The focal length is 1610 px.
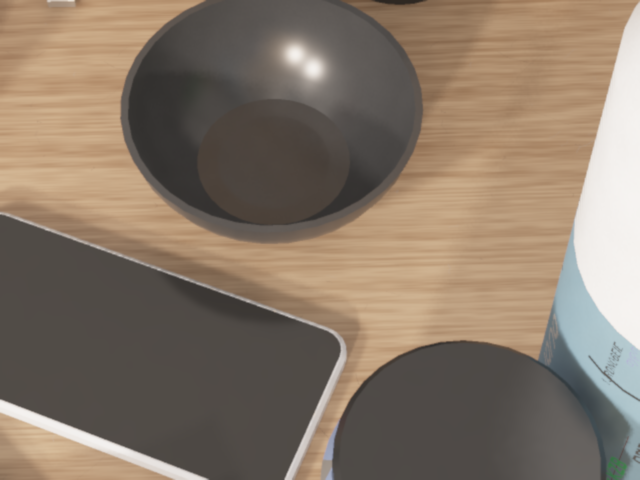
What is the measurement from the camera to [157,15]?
700 millimetres

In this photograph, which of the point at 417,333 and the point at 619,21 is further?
the point at 619,21

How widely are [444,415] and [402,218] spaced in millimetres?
192

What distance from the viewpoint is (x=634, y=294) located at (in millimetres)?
425

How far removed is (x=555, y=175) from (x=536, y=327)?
72 mm

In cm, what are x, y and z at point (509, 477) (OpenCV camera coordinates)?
(5.3, 6.7, 45.3)

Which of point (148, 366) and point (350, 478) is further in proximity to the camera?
point (148, 366)

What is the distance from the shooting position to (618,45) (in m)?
0.693

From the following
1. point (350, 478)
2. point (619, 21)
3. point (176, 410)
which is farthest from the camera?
point (619, 21)

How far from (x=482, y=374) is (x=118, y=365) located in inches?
7.09

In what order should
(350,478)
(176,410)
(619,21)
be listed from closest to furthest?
1. (350,478)
2. (176,410)
3. (619,21)

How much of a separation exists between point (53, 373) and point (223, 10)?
0.163 m

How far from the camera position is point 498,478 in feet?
1.486

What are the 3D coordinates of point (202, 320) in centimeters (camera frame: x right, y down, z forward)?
(-4.5, 3.1, 61.2)

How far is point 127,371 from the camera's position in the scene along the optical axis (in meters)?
0.600

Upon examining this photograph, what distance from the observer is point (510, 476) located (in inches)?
17.85

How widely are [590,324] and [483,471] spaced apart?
51 millimetres

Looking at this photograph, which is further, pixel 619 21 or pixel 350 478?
pixel 619 21

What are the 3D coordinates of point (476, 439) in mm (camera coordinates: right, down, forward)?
(45, 57, 459)

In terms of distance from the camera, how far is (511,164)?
66.0 cm

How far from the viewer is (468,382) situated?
469 mm

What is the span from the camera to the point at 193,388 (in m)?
0.597

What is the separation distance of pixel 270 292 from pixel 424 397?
0.562ft
